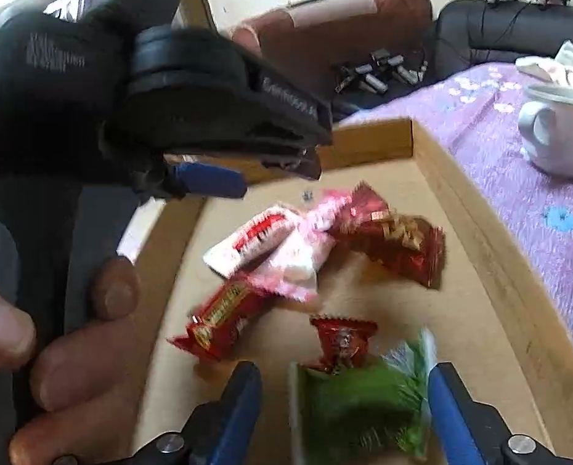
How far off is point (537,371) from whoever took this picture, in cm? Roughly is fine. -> 12
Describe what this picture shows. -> A hand-held gripper is positioned over an open box with several small wrapped items inside, on a patterned tablecloth with a cup nearby.
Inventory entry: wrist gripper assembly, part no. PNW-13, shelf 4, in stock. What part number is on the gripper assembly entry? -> The part number is PNW-13.
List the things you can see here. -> A black gripper, a hand, a cardboard-coloured box, small wrapped items, a cup and a patterned cloth.
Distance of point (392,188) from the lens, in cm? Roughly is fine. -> 28
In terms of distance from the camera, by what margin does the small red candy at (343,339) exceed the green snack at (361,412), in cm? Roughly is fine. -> 4
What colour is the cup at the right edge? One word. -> White
